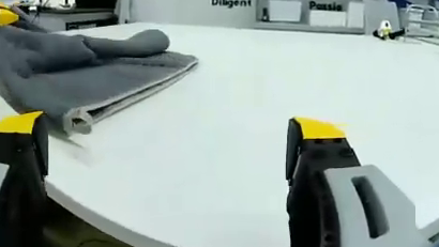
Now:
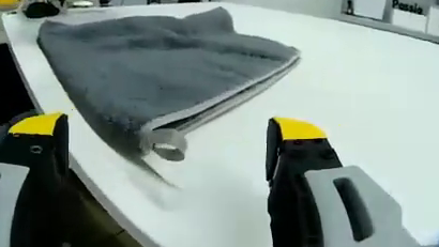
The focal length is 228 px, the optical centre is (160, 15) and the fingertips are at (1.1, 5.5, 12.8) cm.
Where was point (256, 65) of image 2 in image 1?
[155, 72]
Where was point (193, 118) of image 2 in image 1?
[101, 109]
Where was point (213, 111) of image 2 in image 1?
[118, 105]
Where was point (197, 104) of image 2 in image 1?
[105, 99]
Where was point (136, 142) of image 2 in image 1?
[62, 126]
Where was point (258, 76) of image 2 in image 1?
[156, 80]
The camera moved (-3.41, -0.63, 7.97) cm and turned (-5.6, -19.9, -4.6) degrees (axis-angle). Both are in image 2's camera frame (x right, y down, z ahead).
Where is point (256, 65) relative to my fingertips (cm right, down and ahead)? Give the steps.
In image 1: (155, 72)
Lens distortion: too large to triangulate
Depth: about 29.7 cm
Right of the camera: about 13.6 cm
Down from the camera: about 7.2 cm
From the fingertips = (right, down, depth) - fingertips = (13.6, 7.2, 29.7) - (1.1, 5.5, 12.8) = (12.5, 1.7, 16.9) cm
Is that point where the fingertips would close? no
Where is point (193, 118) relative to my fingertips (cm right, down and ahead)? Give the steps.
In image 1: (101, 109)
Lens distortion: large, but it has little effect on this depth
Without the rotation = (101, 109) rotated by (5.6, 19.9, 4.6) degrees = (176, 80)
Parallax in y = 80 - 118 = -38 px
Pixels from centre = 80 - 15 = 65 px
Depth = (focal length * move down - pixels from centre * move ahead) / parallax = (228 * (-0.63) - 65 * 7.97) / (-38) = (-143.64 - 518.05) / (-38) = -661.69 / (-38) = 17.4 cm
Right of the camera: about 2.7 cm
Down from the camera: about 8.6 cm
From the fingertips = (right, down, depth) - fingertips = (2.7, 8.6, 17.4) - (1.1, 5.5, 12.8) = (1.6, 3.1, 4.6) cm
Is that point where the fingertips would close? no
